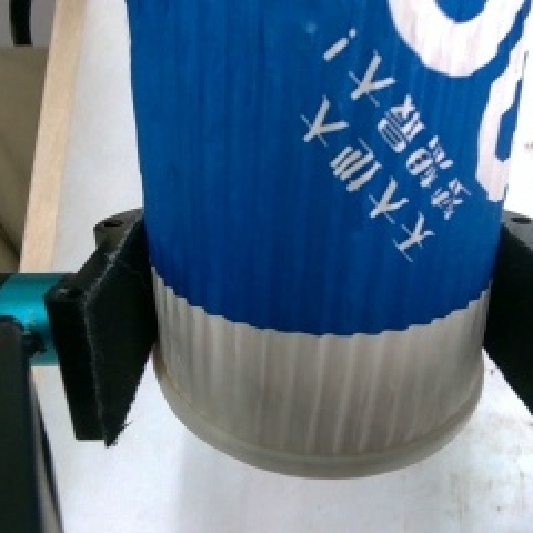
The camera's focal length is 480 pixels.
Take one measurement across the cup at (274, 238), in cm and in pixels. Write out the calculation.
Actual size ≈ 6.1 cm
Edge pixels: (149, 238), (498, 238)
Size in pixels = 498 - 149 = 349 px
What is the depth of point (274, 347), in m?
0.077
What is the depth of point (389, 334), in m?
0.077
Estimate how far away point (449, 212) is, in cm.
7.3
